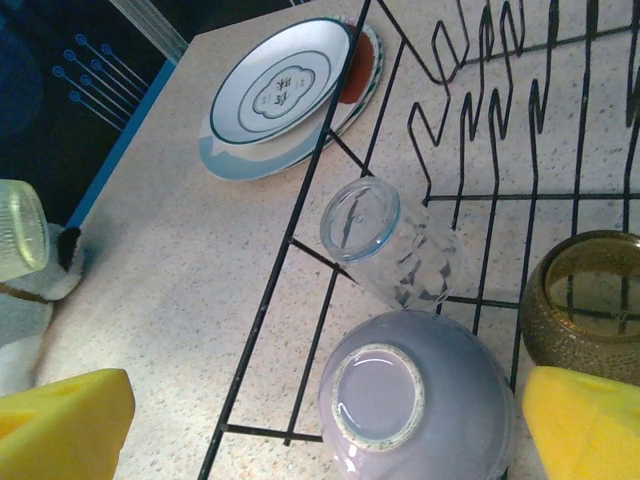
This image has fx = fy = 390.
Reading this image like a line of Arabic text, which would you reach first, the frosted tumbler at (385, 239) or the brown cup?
the brown cup

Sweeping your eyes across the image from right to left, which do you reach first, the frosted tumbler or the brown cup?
the brown cup

